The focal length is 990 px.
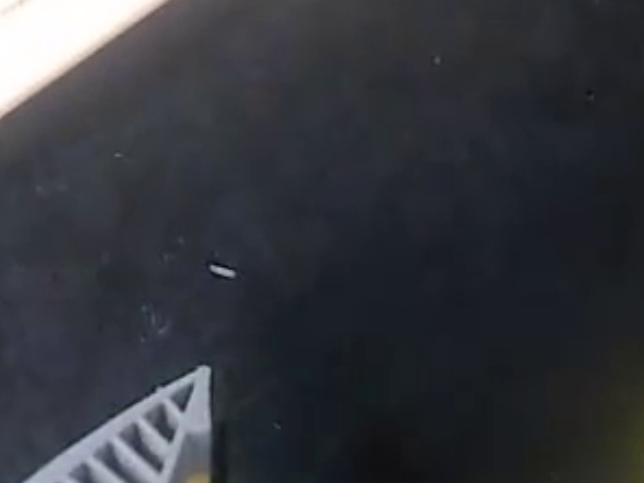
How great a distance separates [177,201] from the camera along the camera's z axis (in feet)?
0.507

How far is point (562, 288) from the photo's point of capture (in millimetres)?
147

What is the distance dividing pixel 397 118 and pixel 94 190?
0.160ft

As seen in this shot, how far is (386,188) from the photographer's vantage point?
15.2 cm

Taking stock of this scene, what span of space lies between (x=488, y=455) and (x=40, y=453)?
0.220ft

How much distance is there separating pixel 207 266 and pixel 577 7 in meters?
0.070

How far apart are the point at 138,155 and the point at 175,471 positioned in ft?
0.203

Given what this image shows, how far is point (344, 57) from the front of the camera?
0.156 metres

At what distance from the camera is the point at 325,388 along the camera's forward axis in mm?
148

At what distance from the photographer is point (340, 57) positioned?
15.6 centimetres

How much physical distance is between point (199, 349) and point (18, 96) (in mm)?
47

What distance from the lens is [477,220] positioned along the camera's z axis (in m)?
0.150

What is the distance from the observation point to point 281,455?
147 millimetres

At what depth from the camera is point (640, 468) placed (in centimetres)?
14.1

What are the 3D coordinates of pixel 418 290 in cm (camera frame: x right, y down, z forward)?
(1.5, 0.7, 14.9)

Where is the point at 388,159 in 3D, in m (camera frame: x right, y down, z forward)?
(0.010, -0.013, 0.153)

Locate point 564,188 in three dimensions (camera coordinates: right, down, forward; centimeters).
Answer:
(3.7, -0.8, 15.0)
